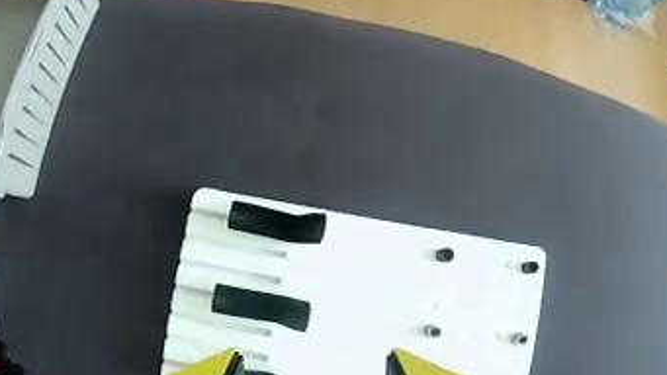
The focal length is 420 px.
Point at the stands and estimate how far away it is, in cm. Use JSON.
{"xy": [278, 223], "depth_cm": 28.6}
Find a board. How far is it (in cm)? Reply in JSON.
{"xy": [382, 309], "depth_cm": 30.0}
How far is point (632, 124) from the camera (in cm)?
36.2
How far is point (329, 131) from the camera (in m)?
0.33
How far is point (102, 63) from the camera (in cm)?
32.4
